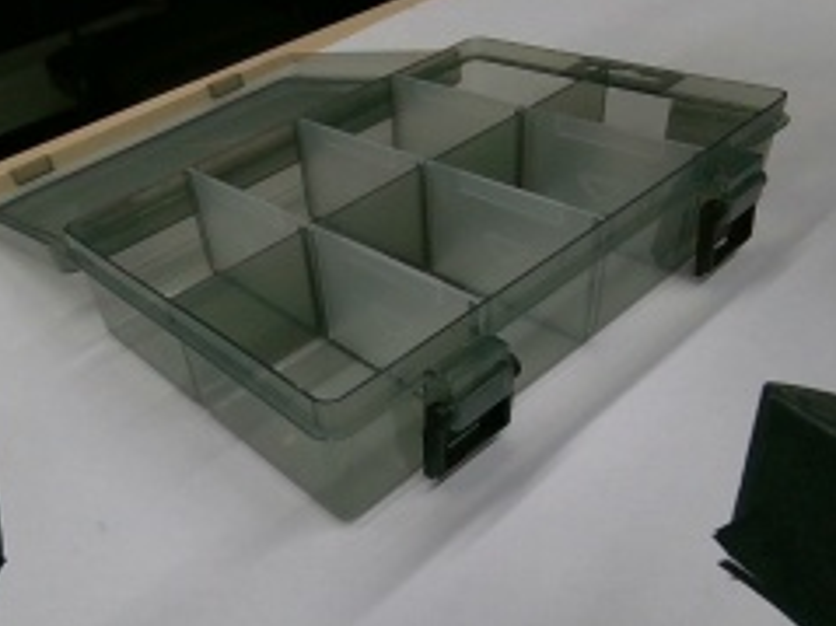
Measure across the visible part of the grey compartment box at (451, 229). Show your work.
Actual size ≈ 21.4 cm
Endpoints: (149, 358), (776, 91)
Apparent size = √((776 - 149)² + (358 - 91)²) = 681 px
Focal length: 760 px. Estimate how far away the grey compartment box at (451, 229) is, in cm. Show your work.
Distance = focal length · actual size / apparent size = 760 · 21.4 / 681 = 23.9 cm
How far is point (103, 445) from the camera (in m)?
0.222
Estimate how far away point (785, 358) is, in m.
0.210
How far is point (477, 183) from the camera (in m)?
0.223
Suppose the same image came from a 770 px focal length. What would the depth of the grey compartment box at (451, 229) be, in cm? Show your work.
Distance = focal length · actual size / apparent size = 770 · 21.4 / 681 = 24.2 cm
